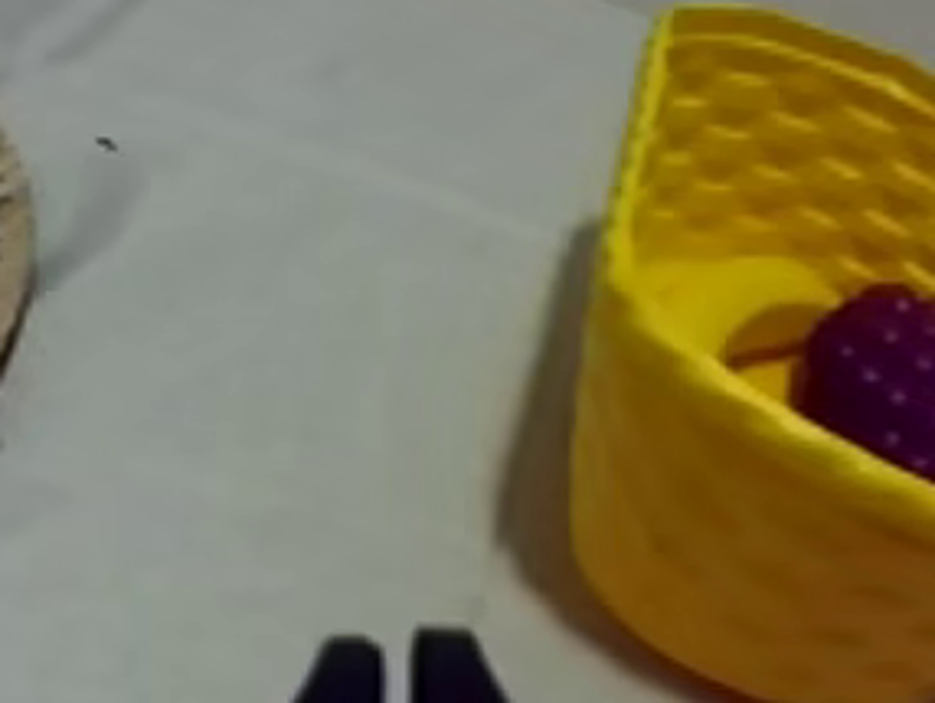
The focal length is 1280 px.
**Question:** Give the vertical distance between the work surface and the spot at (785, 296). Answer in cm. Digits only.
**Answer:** 1.6

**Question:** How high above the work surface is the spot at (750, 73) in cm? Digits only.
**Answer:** 8.4

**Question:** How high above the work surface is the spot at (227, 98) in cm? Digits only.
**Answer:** 0.0

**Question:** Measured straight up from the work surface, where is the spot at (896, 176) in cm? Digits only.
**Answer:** 6.4

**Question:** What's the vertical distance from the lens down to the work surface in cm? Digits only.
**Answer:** 27.0

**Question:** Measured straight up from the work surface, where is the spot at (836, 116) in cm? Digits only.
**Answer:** 7.6

